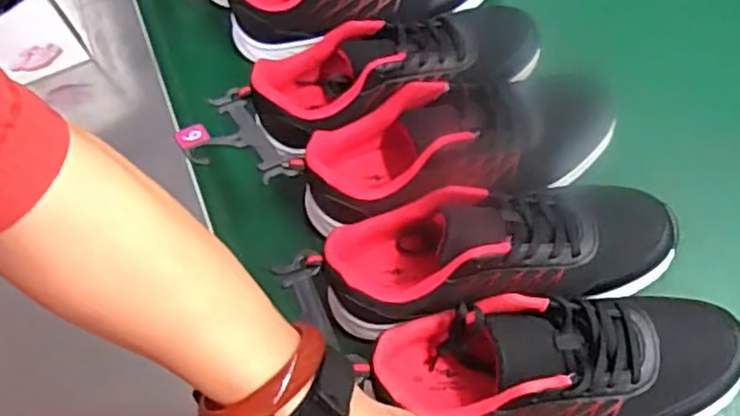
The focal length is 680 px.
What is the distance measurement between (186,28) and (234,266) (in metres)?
0.485

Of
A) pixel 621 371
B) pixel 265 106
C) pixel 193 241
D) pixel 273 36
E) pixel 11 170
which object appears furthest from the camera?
pixel 273 36

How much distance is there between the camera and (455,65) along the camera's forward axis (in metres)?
0.576

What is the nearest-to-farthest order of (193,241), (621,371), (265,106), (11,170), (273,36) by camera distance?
(11,170) → (193,241) → (621,371) → (265,106) → (273,36)

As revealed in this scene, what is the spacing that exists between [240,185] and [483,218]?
20.6 centimetres

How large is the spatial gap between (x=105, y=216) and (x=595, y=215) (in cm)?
34.1

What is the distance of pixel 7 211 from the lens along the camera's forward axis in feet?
0.911

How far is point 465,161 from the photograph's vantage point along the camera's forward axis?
0.530 metres

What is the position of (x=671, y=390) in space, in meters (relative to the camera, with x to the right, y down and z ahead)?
(0.204, 0.123, 0.450)

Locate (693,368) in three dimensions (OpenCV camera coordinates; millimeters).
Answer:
(220, 109, 451)

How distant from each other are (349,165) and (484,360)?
0.678ft

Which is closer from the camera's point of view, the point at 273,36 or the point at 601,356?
the point at 601,356

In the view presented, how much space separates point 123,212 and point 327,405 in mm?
131

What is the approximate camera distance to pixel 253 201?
0.572m

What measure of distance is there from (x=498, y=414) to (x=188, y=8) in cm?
53.2

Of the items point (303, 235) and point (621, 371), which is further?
point (303, 235)

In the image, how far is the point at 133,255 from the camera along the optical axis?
30.3 centimetres

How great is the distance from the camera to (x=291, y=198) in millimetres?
571

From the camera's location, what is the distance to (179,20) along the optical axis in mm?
741

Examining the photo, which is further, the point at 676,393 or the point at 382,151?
the point at 382,151

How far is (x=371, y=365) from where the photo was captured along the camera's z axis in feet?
1.474

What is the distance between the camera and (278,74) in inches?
23.84

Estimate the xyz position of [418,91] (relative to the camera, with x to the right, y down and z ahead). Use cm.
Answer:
(3.9, -9.3, 54.0)
